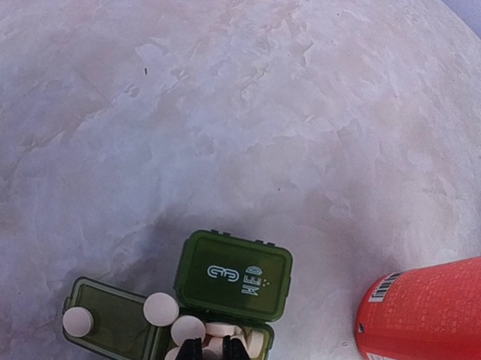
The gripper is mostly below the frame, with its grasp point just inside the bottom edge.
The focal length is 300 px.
(1) Which way is the white pill at x=160, y=309 from the fingertips, left or right, and how far? Give it in meters. Number only. Positive means right.
Solution: -0.018
(2) Forward distance along the approach axis, fingertips to the white pill at x=160, y=309? Give it in meters. Number only.
Solution: 0.012
